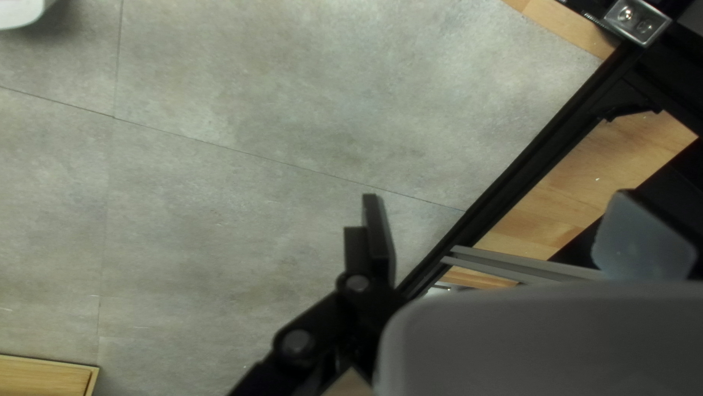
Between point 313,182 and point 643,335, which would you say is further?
point 313,182

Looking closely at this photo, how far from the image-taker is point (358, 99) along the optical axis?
281mm

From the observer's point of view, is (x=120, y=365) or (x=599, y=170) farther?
(x=120, y=365)

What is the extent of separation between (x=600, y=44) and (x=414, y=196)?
0.581 feet

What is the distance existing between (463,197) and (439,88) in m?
0.121

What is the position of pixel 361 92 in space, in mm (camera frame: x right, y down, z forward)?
(9, -76, 278)

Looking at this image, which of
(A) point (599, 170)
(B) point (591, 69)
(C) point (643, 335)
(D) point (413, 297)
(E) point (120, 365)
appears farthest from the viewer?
(E) point (120, 365)

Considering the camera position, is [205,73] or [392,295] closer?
[392,295]

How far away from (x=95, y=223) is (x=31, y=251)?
7.1 cm

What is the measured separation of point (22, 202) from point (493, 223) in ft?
1.299

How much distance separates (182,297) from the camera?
1.391 feet

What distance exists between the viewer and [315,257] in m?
0.404

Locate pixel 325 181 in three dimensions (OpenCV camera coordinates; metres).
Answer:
(-0.020, -0.016, 0.332)

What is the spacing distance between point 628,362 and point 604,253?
0.095m

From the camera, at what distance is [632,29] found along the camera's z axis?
0.258 m

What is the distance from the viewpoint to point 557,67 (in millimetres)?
282

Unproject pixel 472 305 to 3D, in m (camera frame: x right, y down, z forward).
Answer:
(0.025, 0.021, 0.080)

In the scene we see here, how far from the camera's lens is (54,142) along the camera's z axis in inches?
10.84

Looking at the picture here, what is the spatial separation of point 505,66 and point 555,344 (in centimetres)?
24.9

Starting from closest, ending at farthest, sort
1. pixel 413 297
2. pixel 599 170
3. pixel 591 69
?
pixel 591 69
pixel 599 170
pixel 413 297

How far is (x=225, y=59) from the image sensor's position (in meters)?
0.250

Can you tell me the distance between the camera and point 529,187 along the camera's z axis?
13.35 inches

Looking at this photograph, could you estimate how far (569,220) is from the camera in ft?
1.366
